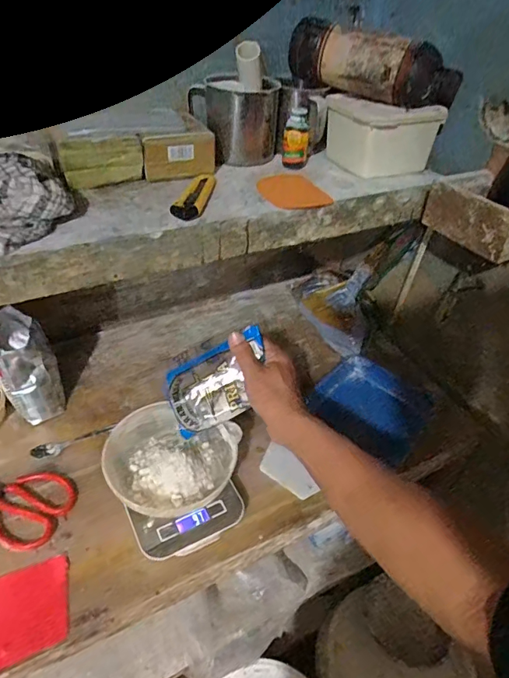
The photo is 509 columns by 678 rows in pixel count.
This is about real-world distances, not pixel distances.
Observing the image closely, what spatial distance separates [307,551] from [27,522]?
53.8 cm

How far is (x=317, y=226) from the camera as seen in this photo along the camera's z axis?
0.62 metres

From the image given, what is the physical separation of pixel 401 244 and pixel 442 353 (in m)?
0.20

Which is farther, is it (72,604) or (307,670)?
(307,670)

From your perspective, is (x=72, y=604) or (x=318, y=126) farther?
(x=318, y=126)

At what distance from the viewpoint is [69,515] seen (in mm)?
598

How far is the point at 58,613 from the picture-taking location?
0.50 meters

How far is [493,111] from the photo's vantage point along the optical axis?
0.62 meters

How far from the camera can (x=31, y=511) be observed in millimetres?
588

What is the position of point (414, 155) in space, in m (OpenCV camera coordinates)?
(0.231, -0.265, 0.664)

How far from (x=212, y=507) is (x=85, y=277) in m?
0.32

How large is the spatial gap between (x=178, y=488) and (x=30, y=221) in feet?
1.18

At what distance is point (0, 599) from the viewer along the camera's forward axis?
0.51 meters

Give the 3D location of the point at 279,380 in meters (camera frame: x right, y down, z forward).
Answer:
(0.028, 0.048, 0.525)

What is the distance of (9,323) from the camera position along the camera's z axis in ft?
2.18

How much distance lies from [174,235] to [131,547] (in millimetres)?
389

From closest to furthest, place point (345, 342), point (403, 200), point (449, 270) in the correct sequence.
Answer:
point (403, 200) → point (449, 270) → point (345, 342)

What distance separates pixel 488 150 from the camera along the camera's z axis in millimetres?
624

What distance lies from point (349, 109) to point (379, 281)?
315 mm

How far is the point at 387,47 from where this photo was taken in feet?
1.97

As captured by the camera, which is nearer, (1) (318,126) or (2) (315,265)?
(1) (318,126)

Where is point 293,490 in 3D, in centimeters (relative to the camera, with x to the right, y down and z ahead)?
(5.4, 21.2, 64.2)

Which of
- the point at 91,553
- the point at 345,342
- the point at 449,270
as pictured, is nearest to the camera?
the point at 91,553
